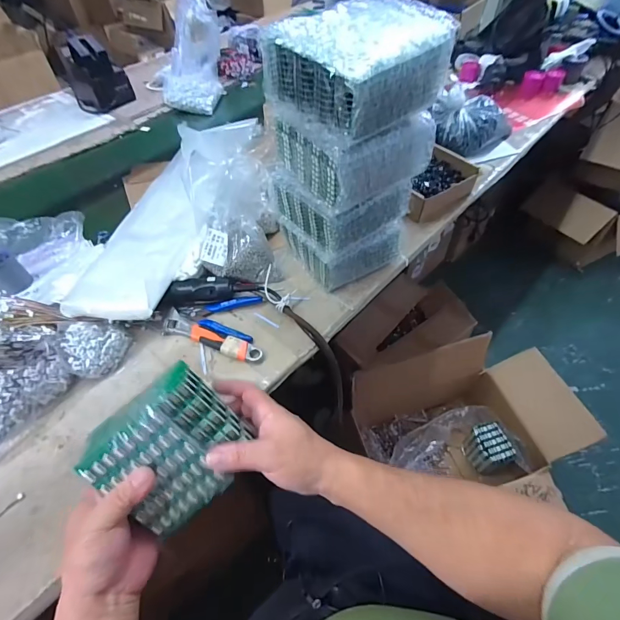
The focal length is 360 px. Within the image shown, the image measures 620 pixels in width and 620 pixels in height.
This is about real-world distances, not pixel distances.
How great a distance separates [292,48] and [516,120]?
0.82m

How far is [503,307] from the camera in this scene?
140.2cm

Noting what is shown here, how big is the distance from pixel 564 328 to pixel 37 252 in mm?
1629

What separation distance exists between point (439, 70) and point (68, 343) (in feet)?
1.85

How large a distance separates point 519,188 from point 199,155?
1.32 m

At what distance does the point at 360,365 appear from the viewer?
1075mm

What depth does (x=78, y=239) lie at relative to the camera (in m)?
0.67

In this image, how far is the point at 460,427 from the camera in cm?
110.1

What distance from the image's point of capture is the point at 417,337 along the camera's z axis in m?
1.17

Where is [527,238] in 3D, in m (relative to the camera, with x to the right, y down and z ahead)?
(0.912, -0.293, 1.546)

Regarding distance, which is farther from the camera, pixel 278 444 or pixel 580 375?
pixel 580 375

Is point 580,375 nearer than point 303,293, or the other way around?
point 303,293

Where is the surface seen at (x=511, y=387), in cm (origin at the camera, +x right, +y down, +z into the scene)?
(56.7, 22.3, 100.8)

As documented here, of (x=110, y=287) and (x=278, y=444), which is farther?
(x=110, y=287)

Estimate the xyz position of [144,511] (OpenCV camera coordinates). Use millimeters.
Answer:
(-156, 191, 325)

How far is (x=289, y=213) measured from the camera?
56.9 cm

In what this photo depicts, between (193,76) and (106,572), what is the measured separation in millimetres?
1219

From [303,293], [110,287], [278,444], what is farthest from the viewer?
[303,293]

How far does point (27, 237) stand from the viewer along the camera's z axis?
686 mm

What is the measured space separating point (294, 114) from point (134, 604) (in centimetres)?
52.9

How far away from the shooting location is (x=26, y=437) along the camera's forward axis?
452 millimetres

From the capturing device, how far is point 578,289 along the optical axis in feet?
4.88

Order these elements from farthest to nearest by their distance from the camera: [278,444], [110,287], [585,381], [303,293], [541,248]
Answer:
[541,248] > [585,381] > [303,293] > [110,287] > [278,444]
